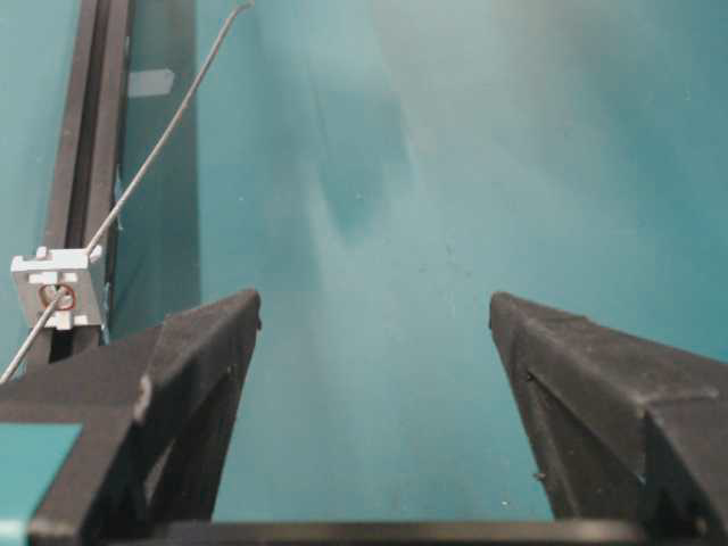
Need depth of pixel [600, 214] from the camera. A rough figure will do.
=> approx. 0.33 metres
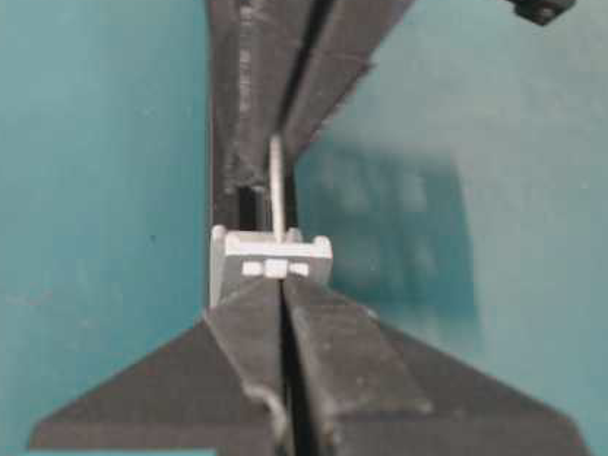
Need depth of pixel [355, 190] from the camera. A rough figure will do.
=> approx. 0.27 metres
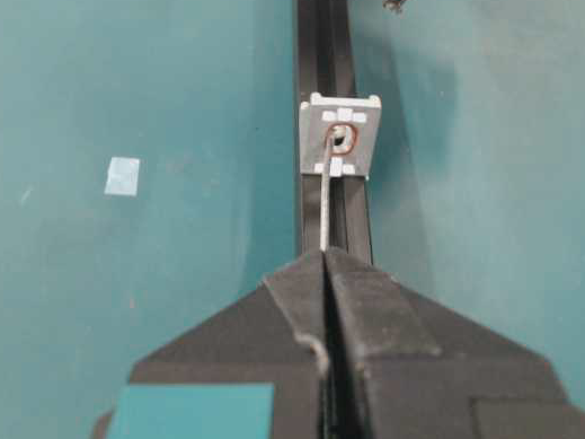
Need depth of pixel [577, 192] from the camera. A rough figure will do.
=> approx. 0.27 metres
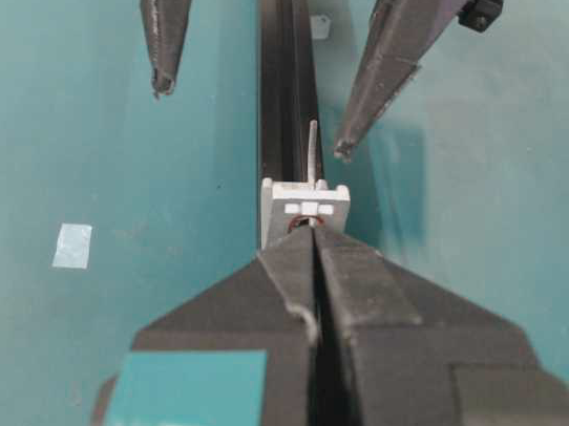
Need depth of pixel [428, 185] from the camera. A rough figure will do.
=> approx. 0.26 metres
